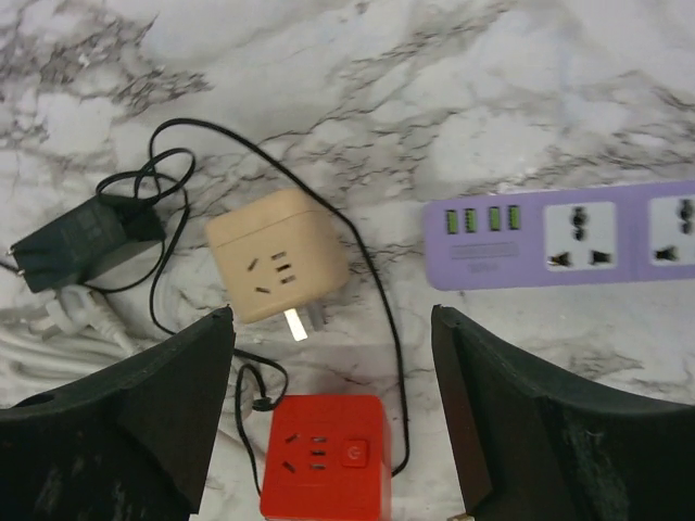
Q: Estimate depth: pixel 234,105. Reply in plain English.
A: Measured from the camera, pixel 234,105 is 0.266 metres away.
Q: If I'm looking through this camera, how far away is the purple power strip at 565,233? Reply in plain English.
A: The purple power strip at 565,233 lies at roughly 0.215 metres from the camera.
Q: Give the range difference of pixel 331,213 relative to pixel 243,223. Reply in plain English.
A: The depth gap between pixel 243,223 and the farther pixel 331,213 is 0.051 metres.
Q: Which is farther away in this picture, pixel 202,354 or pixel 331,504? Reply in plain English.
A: Looking at pixel 202,354 and pixel 331,504, the one further back is pixel 331,504.
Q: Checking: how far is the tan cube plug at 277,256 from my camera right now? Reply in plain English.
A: The z-distance from the camera to the tan cube plug at 277,256 is 0.211 metres.
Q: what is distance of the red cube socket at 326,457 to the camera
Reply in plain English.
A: The red cube socket at 326,457 is at a depth of 0.210 metres.
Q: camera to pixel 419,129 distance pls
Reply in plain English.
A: Pixel 419,129 sits 0.250 metres from the camera.
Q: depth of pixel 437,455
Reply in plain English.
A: Relative to the camera, pixel 437,455 sits at a depth of 0.268 metres.
